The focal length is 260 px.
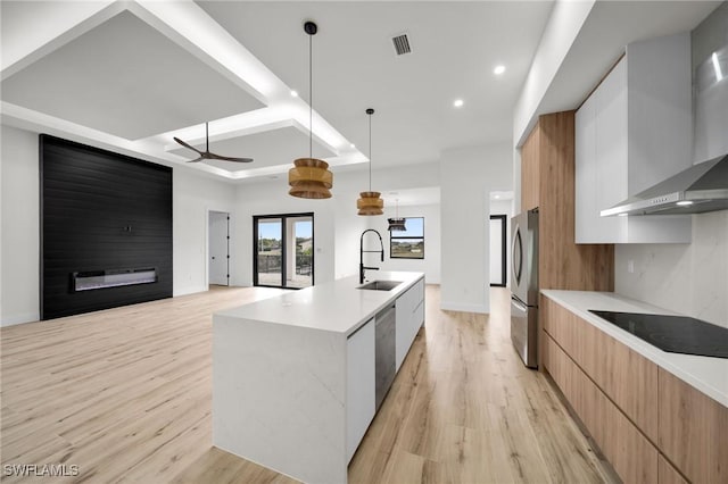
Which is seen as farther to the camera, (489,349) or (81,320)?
(81,320)

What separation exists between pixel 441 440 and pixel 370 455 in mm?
482

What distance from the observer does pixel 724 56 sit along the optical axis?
4.51ft

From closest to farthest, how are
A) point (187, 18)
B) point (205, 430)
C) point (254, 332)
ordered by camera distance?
point (254, 332)
point (205, 430)
point (187, 18)

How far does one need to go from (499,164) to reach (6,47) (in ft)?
20.7

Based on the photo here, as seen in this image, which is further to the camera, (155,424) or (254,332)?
(155,424)

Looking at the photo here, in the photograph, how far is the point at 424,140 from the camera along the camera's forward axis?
4.56 meters

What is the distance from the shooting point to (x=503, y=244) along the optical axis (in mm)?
7477

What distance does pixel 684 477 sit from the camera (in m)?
0.94

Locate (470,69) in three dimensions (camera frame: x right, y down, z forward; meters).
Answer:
(1.10, -1.78, 2.70)

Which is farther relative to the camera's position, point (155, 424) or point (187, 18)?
point (187, 18)

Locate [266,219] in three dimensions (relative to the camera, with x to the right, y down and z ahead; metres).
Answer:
(-2.89, -0.66, 7.75)

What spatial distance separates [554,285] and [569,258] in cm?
29

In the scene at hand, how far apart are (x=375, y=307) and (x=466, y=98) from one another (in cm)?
292

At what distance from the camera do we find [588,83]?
2070mm

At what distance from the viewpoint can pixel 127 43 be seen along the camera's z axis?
2303 millimetres

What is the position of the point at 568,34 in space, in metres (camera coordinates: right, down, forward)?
(1.35, -1.37, 1.72)

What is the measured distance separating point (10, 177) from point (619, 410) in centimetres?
739

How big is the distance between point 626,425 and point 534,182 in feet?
7.09

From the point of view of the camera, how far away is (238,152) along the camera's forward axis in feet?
16.5

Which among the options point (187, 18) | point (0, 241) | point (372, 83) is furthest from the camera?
point (0, 241)

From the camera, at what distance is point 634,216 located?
1.71m

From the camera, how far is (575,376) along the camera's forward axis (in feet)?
6.09
